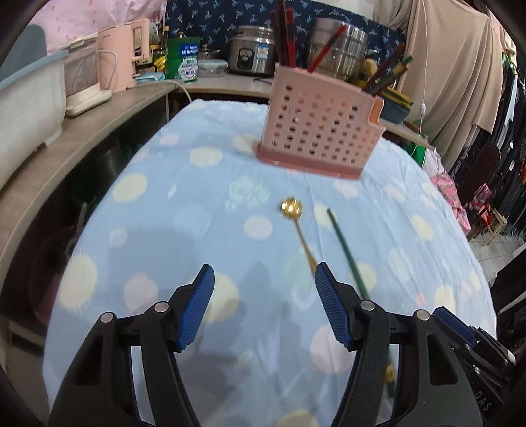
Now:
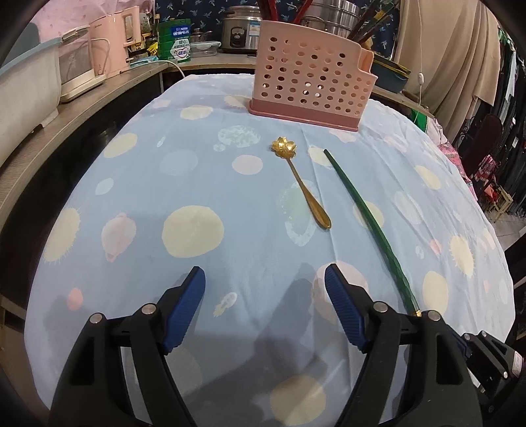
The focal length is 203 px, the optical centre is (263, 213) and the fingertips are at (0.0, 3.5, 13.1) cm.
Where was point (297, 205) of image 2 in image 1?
[302, 273]
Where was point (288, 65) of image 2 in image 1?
[301, 117]
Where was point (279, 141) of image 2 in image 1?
[288, 203]
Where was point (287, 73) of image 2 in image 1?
[299, 125]
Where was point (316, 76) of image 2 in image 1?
[327, 129]
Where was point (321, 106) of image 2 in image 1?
[328, 157]
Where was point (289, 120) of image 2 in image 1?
[296, 171]
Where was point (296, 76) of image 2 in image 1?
[307, 128]
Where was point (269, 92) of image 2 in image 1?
[279, 141]
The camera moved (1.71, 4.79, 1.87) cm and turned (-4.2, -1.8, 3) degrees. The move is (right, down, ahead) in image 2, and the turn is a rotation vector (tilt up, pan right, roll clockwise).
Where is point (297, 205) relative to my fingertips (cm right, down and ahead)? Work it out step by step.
In image 1: (302, 273)
Lens distortion: small
Corrected for the turn = (302, 273) rotated by (4.2, 1.8, -3) degrees = (311, 255)
Parallax in y = 255 - 205 = 50 px
Pixels from centre = 255 - 213 = 42 px
Depth = (focal length * move down - pixels from centre * move ahead) / parallax = (203 * 4.79 - 42 * 1.87) / 50 = (972.37 - 78.54) / 50 = 893.83 / 50 = 17.9 cm
Right of the camera = (x - centre x) * depth / focal length = (297 - 263) * 17.9 / 203 = 3.0 cm
Down from the camera = (y - centre y) * depth / focal length = (205 - 213) * 17.9 / 203 = -0.7 cm
Offset = (right, down, depth) - fingertips = (3.0, -0.7, 17.9) - (0.0, 3.5, 13.1) = (3.0, -4.2, 4.8) cm
Between the fingers? no
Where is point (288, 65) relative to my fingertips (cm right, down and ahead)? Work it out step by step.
In image 1: (301, 117)
Lens distortion: too large to triangulate
Depth ≈ 21.6 cm
Right of the camera ≈ 3.4 cm
Down from the camera ≈ -19.6 cm
Offset = (right, down, depth) - fingertips = (3.4, -19.6, 21.6) - (0.0, 3.5, 13.1) = (3.4, -23.1, 8.5) cm
Between the fingers? no
